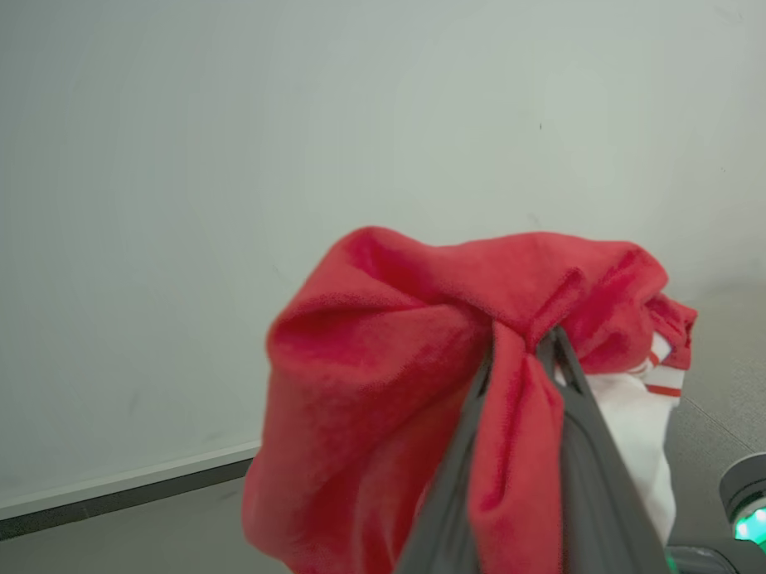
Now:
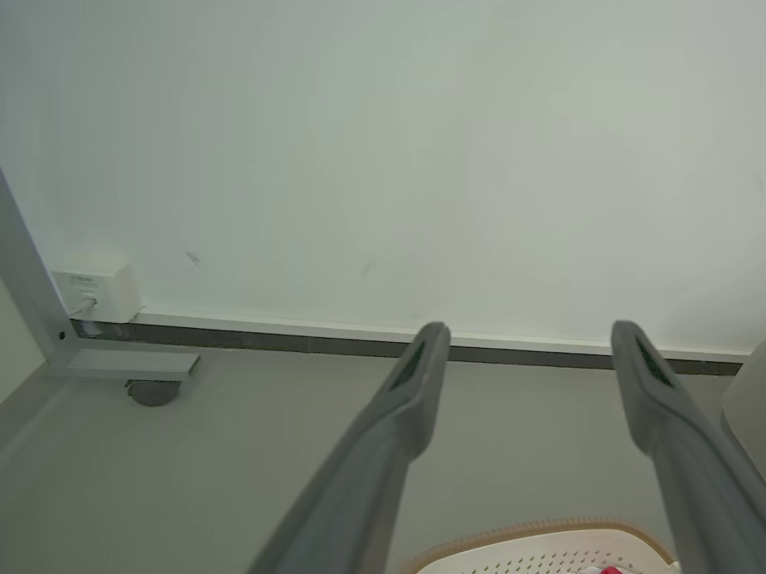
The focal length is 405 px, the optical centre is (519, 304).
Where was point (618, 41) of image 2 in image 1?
[361, 127]
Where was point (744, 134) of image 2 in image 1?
[507, 187]
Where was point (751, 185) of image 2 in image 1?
[528, 228]
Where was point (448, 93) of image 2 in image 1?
[183, 204]
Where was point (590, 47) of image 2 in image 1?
[334, 136]
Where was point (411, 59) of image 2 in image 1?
[125, 178]
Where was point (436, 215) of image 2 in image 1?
[210, 330]
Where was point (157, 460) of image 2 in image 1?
out of view
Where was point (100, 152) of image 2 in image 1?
out of view
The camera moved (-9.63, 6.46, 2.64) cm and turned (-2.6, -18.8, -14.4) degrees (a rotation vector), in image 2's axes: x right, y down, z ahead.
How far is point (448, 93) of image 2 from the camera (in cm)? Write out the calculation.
Same point in image 1: (183, 204)
Lens distortion: too large to triangulate
Estimated depth ≈ 54.5 cm
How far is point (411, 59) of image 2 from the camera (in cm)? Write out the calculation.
Same point in image 1: (125, 178)
Lens distortion: too large to triangulate
Estimated depth ≈ 51.6 cm
